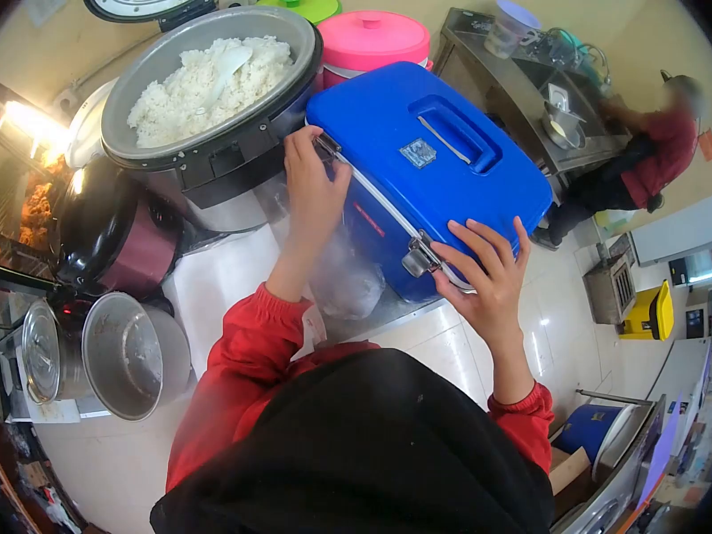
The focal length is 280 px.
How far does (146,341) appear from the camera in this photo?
0.442m

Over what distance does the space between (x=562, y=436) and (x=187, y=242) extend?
194.4 centimetres

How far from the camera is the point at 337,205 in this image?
0.288 metres

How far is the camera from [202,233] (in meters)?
0.559

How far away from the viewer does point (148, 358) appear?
0.433 m

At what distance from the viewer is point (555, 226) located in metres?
1.439

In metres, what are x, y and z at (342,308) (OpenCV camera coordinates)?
(-0.023, 0.073, 0.482)

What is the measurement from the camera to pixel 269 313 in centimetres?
29.4

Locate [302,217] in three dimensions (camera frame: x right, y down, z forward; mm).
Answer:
(-56, -52, 282)

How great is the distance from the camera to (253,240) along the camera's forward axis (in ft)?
1.763

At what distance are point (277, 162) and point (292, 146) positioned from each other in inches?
1.58

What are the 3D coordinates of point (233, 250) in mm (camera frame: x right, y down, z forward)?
(-251, -33, 527)

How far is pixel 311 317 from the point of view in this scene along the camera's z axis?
0.503m

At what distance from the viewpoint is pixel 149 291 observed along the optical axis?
439 mm
